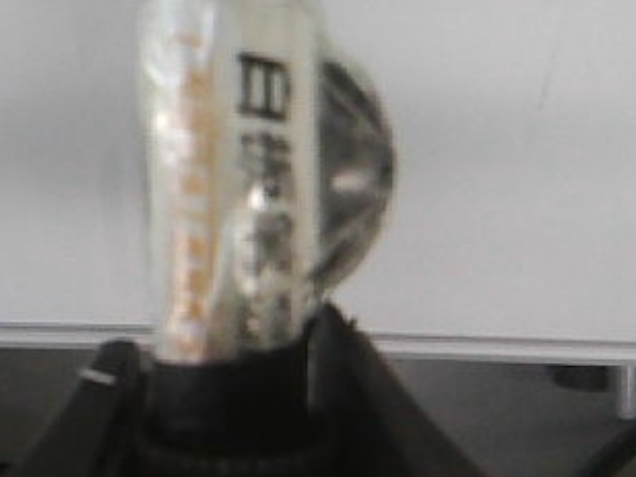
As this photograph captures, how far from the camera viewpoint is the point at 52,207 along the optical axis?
318 mm

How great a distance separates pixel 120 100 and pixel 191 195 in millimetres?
215

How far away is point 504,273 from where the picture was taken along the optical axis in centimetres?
33.7

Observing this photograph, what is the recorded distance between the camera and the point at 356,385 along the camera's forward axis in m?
0.100

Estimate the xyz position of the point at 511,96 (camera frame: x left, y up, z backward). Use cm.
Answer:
(-5.7, 4.2, -30.4)

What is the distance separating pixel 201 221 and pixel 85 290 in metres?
0.250

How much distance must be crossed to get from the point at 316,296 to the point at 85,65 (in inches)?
8.08

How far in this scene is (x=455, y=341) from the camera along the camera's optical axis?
0.359 meters

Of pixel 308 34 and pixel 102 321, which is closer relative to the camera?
pixel 308 34

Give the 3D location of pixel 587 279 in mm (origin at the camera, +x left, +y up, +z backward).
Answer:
(-85, -12, -340)

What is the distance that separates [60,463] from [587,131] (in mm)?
252

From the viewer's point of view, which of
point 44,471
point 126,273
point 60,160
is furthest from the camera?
point 126,273

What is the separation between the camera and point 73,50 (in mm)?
291

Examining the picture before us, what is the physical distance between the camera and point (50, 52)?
29.1 cm

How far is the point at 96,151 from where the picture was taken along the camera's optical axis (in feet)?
1.018

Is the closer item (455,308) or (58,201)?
(58,201)

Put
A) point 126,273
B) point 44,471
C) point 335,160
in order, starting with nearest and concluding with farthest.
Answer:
point 44,471 < point 335,160 < point 126,273

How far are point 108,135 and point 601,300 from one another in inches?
6.61

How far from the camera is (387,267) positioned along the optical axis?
0.333m

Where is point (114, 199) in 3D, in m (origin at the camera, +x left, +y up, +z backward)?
(0.065, 0.012, -0.319)

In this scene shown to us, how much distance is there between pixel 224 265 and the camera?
0.097 metres

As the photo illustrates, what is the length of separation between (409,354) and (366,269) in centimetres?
4.6

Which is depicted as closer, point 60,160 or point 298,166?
point 298,166
